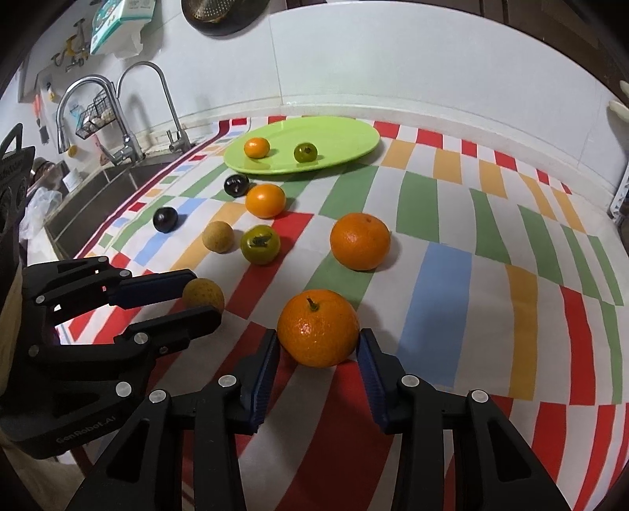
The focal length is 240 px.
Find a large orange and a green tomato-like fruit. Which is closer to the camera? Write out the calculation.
Large orange: pixel (317, 323), depth ~ 10.7 cm
Green tomato-like fruit: pixel (260, 242), depth ~ 16.5 cm
Comparison: 10.7 < 16.5
Closer to the camera: large orange
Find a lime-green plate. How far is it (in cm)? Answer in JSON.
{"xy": [339, 139], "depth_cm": 31.3}
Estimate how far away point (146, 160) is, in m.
0.514
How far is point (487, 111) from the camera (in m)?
0.254
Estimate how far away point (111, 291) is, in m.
0.098
